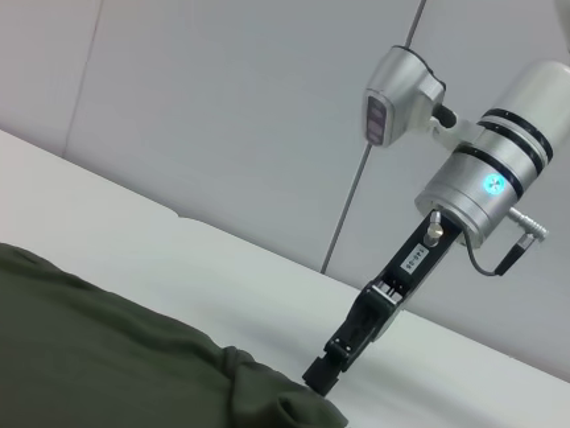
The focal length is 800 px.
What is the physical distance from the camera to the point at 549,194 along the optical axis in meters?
0.820

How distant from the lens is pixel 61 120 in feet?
3.282

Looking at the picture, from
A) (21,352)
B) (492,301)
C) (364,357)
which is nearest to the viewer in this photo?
(21,352)

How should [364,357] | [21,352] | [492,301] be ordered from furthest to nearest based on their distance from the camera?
1. [492,301]
2. [364,357]
3. [21,352]

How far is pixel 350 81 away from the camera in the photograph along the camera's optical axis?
871 millimetres

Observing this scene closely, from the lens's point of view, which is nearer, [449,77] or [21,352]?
[21,352]

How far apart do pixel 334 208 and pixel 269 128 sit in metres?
0.115

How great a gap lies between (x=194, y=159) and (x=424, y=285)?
0.302m

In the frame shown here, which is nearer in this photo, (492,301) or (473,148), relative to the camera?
(473,148)

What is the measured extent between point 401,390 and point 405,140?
0.301 meters

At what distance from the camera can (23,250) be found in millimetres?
655

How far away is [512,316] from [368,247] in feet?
0.541

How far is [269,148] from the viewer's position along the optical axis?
0.912 metres

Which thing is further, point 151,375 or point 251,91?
point 251,91

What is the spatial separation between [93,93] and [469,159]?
57.3 cm

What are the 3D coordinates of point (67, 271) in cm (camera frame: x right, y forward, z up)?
(-17.9, 65.7, -4.7)

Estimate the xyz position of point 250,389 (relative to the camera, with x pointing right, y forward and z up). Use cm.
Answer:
(-2.4, 54.0, -11.9)

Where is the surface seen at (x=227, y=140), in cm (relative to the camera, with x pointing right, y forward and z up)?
(-6.6, 92.8, 8.4)

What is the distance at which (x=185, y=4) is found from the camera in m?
0.924

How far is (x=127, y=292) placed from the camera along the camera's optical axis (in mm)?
656

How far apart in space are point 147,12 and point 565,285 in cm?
54.9

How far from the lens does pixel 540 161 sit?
539 mm

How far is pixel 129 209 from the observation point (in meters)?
0.895
